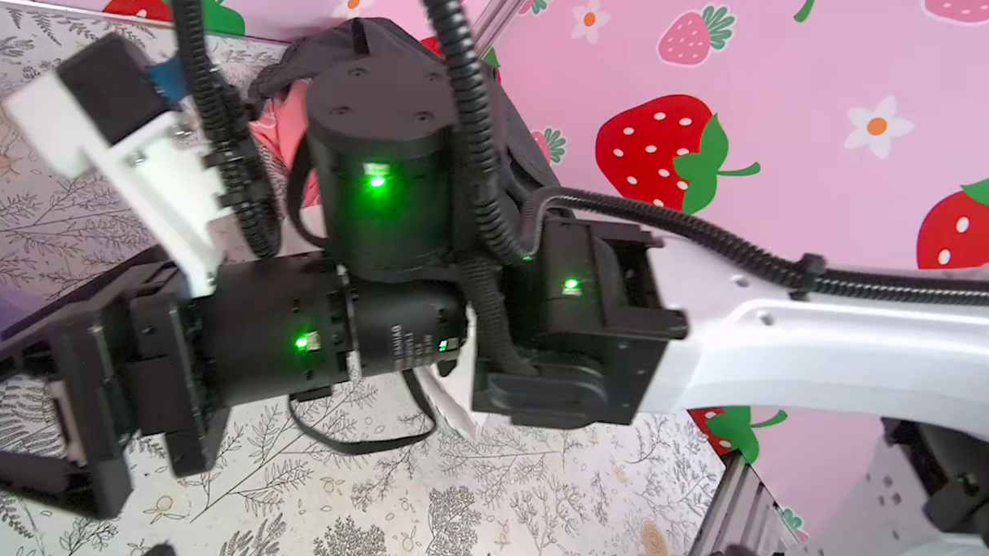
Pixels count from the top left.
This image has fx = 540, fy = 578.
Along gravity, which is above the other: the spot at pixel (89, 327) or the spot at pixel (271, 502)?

spot at pixel (89, 327)

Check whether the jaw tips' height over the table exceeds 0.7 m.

no

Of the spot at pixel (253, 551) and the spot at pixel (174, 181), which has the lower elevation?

spot at pixel (253, 551)

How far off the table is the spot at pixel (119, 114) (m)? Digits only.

0.220

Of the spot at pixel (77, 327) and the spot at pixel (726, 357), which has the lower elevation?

spot at pixel (77, 327)

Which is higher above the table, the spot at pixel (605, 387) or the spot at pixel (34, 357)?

spot at pixel (605, 387)

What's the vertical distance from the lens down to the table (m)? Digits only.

0.366

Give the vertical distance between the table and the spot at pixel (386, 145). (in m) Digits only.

0.281

